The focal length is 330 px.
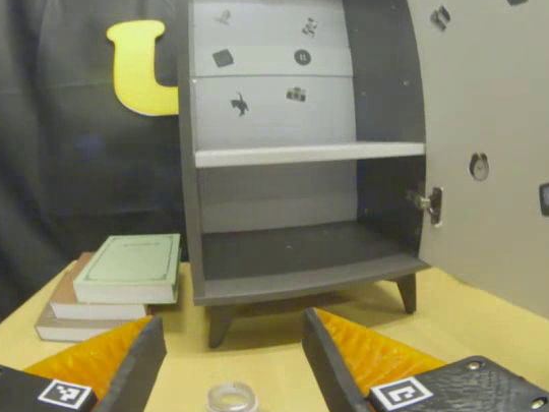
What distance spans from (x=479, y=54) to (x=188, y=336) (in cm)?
66.6

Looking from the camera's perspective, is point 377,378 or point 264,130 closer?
point 377,378

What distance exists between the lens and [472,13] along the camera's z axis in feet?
0.97

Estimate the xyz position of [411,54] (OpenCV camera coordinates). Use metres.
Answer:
(0.244, -0.279, 0.462)

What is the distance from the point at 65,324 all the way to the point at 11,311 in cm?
54.8

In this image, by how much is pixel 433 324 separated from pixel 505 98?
0.45 meters

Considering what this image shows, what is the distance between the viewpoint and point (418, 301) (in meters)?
0.61

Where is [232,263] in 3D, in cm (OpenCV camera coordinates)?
(-6.9, 11.4, 54.4)

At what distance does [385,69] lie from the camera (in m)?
0.55

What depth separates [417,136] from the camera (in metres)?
0.50

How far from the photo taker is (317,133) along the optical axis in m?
0.70

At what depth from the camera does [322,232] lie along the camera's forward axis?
67.8 cm

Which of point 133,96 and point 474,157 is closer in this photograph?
point 474,157

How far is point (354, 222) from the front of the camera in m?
0.73

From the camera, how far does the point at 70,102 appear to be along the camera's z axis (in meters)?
0.70

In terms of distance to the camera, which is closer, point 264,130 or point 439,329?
point 439,329

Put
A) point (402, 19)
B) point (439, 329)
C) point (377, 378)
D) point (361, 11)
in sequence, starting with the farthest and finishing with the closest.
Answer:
1. point (361, 11)
2. point (439, 329)
3. point (402, 19)
4. point (377, 378)

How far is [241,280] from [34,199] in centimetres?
65.7

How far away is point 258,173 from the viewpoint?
2.235ft

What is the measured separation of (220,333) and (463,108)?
525mm

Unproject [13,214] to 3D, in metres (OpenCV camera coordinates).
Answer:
(-0.717, 0.061, 0.694)

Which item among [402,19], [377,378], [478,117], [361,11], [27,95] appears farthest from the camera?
[27,95]

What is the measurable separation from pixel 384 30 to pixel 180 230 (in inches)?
28.88
